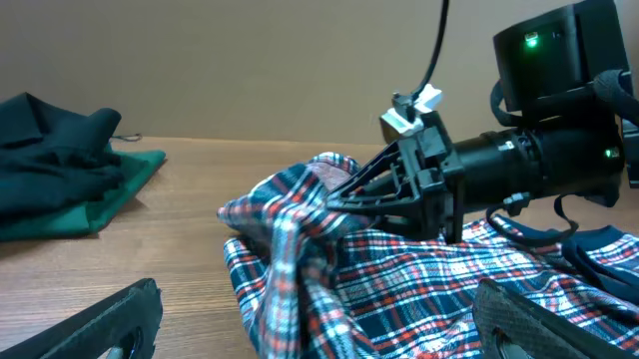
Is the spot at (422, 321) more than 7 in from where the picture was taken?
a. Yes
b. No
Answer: a
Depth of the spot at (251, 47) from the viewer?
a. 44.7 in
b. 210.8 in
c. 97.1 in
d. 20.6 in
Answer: d
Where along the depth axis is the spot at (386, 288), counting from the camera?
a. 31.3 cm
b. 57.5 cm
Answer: a
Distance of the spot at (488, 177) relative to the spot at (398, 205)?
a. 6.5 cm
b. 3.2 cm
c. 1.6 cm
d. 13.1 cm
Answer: a
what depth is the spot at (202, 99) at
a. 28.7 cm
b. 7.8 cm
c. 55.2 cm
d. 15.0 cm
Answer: c
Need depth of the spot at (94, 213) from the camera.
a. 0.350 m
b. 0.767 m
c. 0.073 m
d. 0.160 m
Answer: a
